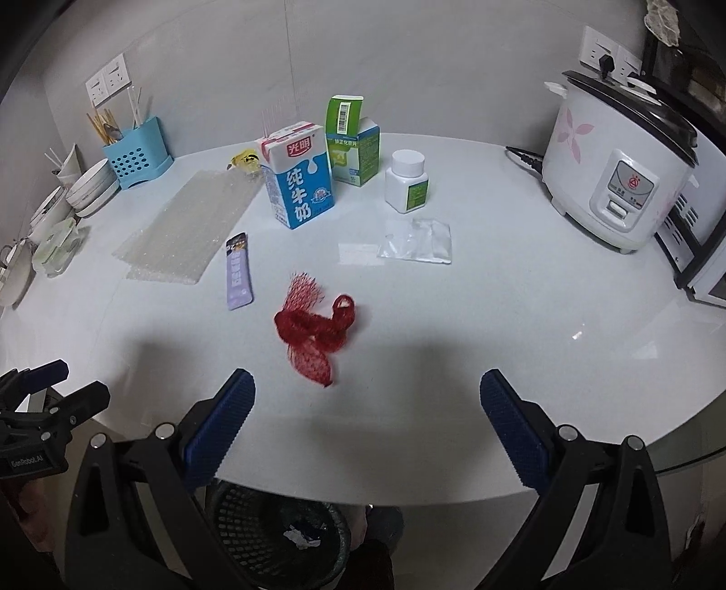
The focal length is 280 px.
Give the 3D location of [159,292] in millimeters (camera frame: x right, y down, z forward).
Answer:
(-248, -5, 262)

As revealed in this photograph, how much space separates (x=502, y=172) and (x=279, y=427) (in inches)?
18.11

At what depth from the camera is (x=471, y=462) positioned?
0.17 metres

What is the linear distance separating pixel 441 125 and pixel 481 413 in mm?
474

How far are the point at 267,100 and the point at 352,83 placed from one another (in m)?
0.16

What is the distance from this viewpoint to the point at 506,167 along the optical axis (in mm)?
400

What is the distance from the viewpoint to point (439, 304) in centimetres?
24.8

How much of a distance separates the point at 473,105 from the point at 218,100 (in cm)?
47.7

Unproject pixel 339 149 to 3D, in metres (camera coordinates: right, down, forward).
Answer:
(-0.038, -0.185, 0.318)

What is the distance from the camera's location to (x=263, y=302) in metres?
0.25

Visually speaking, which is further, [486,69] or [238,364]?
[486,69]

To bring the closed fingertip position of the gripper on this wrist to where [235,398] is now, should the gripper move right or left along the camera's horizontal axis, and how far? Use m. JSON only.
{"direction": "left", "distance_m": 0.050}

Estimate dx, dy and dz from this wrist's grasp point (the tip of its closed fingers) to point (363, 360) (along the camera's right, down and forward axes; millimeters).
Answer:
(-6, 15, 91)

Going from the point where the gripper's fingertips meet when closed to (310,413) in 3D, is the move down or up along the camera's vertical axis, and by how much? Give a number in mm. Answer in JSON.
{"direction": "down", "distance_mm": 52}

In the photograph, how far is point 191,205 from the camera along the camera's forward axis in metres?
0.35

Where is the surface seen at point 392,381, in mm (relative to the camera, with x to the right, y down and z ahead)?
(17, 66, 209)

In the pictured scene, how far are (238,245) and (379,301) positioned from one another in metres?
0.17

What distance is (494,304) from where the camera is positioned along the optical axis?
0.25 m

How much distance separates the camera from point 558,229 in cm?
31.3

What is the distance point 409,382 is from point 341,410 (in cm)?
5.6

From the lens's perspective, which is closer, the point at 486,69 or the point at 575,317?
the point at 575,317

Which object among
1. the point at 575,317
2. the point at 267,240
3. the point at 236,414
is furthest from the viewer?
the point at 267,240

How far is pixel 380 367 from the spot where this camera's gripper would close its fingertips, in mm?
89

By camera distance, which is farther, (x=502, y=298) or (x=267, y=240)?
(x=267, y=240)

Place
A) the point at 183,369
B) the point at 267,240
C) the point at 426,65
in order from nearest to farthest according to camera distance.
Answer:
the point at 183,369, the point at 267,240, the point at 426,65

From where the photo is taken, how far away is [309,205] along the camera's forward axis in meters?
0.30

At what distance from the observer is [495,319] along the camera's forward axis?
0.781 ft
